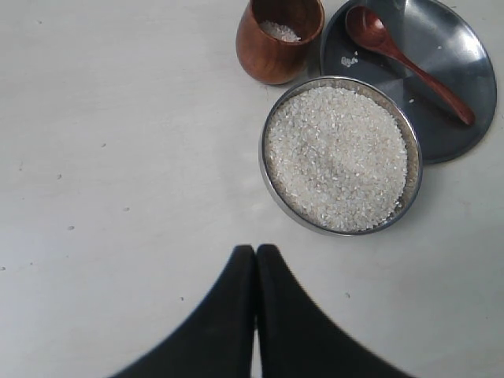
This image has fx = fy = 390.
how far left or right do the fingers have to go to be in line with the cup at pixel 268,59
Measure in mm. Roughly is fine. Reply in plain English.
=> For the fingers to line up with the cup at pixel 268,59, the hand should shift 13 mm right.
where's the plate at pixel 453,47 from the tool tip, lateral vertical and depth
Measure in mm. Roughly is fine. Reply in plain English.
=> To touch the plate at pixel 453,47, the robot must shift its gripper 227 mm right, 48 mm up and 364 mm forward.
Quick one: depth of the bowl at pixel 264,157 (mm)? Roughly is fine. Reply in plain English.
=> The camera is separated from the bowl at pixel 264,157 by 304 mm.
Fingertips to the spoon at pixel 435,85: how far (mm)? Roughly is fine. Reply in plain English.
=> Measured at the fingertips, my distance to the spoon at pixel 435,85 is 375 mm.
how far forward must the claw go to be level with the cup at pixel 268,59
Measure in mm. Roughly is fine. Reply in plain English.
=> The axial distance from the jaws to the cup at pixel 268,59 is 252 mm.
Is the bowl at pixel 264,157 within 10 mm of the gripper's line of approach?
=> no
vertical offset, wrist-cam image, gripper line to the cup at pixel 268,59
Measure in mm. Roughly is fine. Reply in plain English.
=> Relative to where the jaws point in the wrist view, the cup at pixel 268,59 is 45 mm up.
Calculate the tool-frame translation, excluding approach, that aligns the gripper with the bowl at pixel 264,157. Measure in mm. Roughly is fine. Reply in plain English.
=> To line the gripper up with the bowl at pixel 264,157 in its own frame, it should move 9 mm right and 25 mm down.
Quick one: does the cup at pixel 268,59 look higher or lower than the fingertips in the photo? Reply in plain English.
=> The cup at pixel 268,59 is higher in the photo.
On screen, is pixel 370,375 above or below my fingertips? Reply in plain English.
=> In the photo, pixel 370,375 is below the fingertips.
